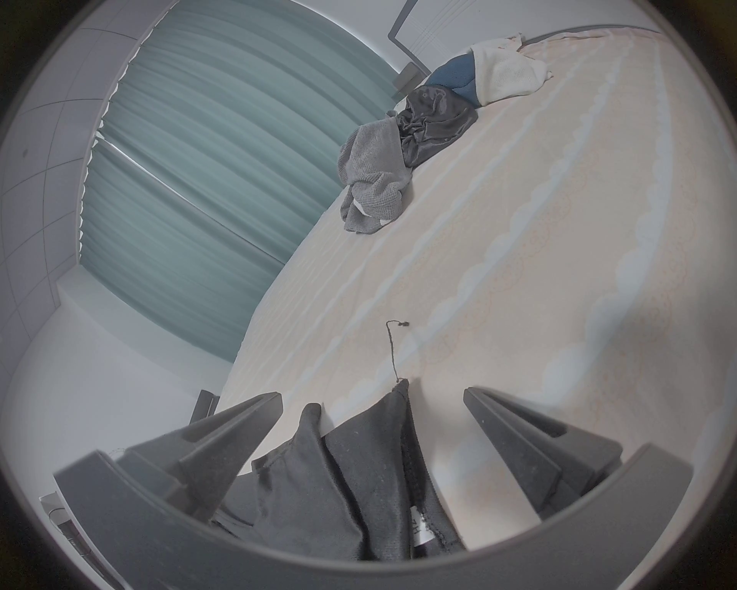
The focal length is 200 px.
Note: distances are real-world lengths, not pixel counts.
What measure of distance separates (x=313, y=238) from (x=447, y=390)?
2.894 feet

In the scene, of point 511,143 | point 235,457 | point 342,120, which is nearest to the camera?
point 235,457

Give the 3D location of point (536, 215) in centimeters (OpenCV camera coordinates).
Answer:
(11.2, -5.2, 10.1)

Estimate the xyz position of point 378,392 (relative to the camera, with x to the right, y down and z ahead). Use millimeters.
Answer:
(8, 70, 134)

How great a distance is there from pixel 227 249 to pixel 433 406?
6.132ft

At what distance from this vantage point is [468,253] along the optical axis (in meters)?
0.136

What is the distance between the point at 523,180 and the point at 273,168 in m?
1.542

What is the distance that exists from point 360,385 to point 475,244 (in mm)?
140

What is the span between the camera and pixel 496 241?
0.121m

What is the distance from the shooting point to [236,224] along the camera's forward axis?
1344 millimetres

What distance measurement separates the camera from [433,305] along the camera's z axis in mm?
139

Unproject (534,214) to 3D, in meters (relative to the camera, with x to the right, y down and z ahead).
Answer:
(0.111, -0.053, 0.103)

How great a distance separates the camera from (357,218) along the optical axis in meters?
0.316

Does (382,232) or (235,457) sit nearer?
(235,457)

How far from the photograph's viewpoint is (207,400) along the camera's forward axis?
1.652 m

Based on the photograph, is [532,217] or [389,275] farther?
[389,275]

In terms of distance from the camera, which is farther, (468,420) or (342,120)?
(342,120)

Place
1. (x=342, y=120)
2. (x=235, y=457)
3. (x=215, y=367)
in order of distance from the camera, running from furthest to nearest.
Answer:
(x=215, y=367) > (x=342, y=120) > (x=235, y=457)

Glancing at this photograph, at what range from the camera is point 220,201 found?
1215 millimetres

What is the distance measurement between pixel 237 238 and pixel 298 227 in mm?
527

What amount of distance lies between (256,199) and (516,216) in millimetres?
1621

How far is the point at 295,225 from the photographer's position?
143.1cm

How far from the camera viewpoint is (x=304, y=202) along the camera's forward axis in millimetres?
1349
